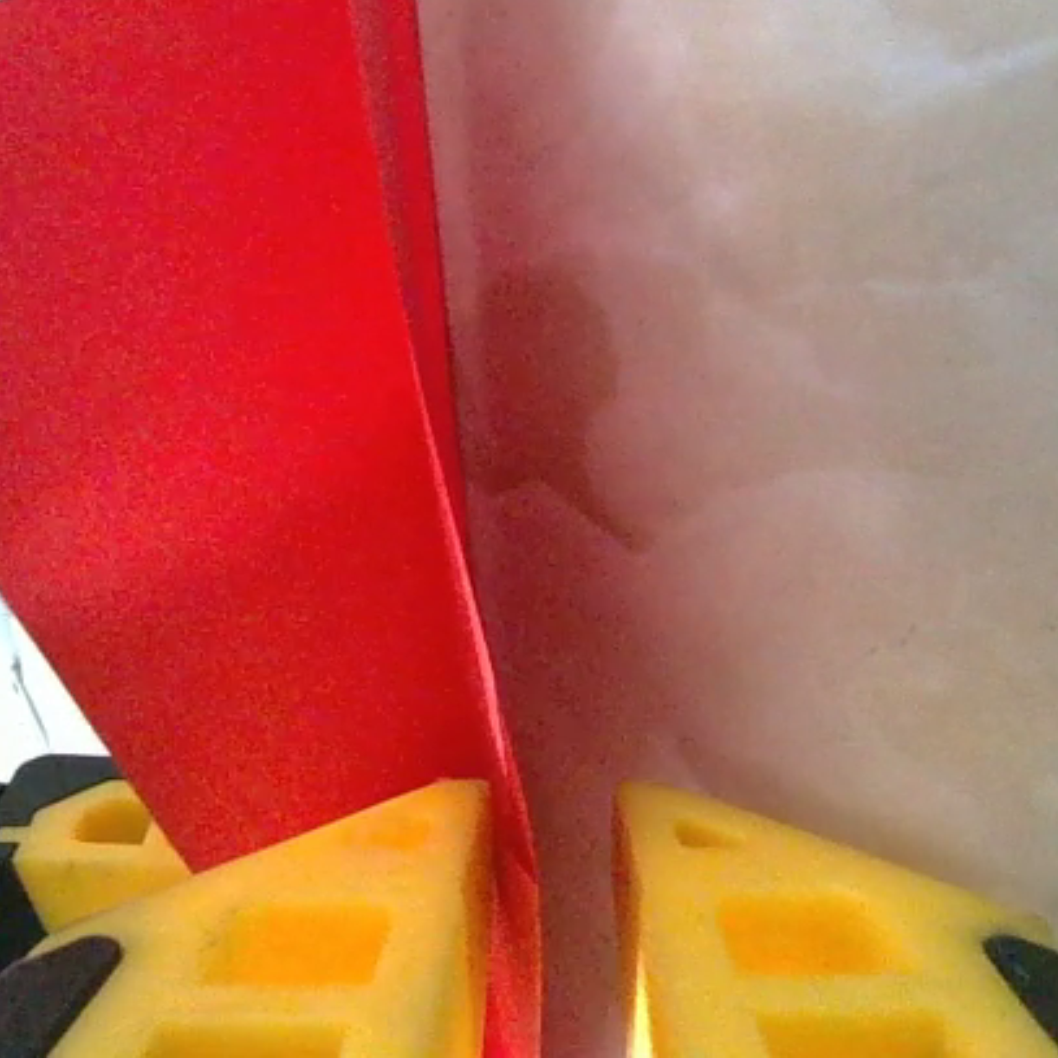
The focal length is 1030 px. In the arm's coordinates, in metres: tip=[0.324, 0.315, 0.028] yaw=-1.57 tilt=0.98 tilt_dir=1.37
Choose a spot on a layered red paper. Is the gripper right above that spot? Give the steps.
Layered red paper: at (113, 237)
Spot straight below the gripper: (687, 772)
Error right in the image ≈ -0.043 m
Error up in the image ≈ 0.052 m
Image right, in the arm's axes = (cos(yaw), sin(yaw)) = (cos(-1.57), sin(-1.57)) = (0.001, -1.000)
Image up, in the arm's axes = (-sin(yaw), cos(yaw)) = (1.000, 0.001)
Move = error right * image right + error up * image up = -0.043 * (0.001, -1.000) + 0.052 * (1.000, 0.001) = (0.052, 0.043) m
New position = tip + move = (0.324, 0.315) + (0.052, 0.043) = (0.376, 0.358) m
Distance to move = sqrt(0.052^2 + 0.043^2) = 0.067 m
Lined up (within 0.02 m)? 0.067 >= 0.02, so no
